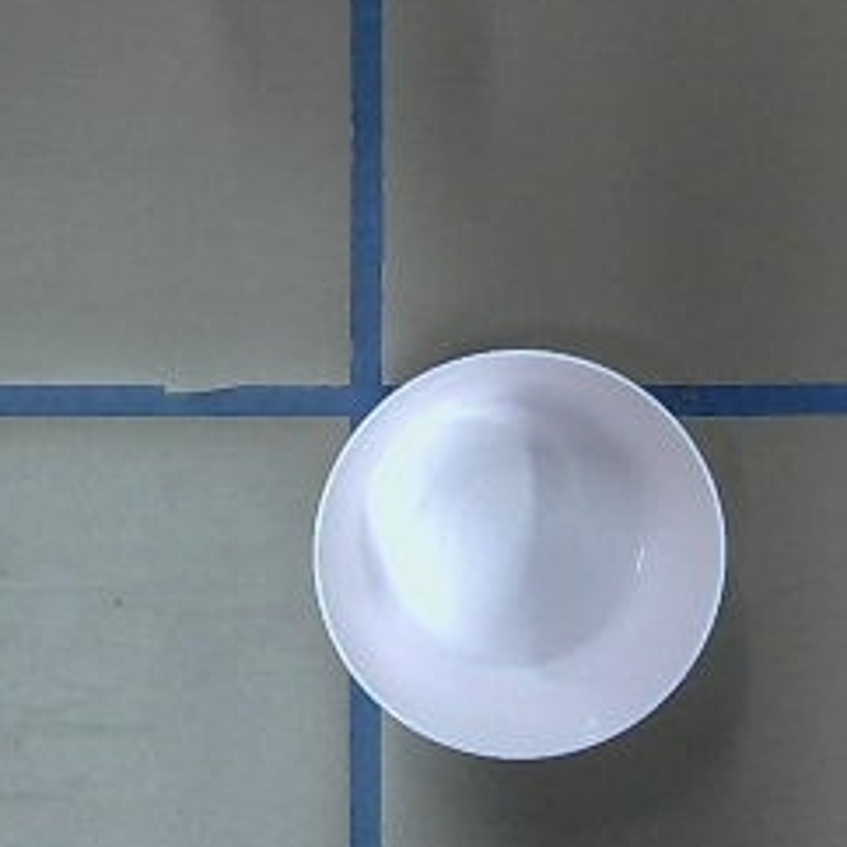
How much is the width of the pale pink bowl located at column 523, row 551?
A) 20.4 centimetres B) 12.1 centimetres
B
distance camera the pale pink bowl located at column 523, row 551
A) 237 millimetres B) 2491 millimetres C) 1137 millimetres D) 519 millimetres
D
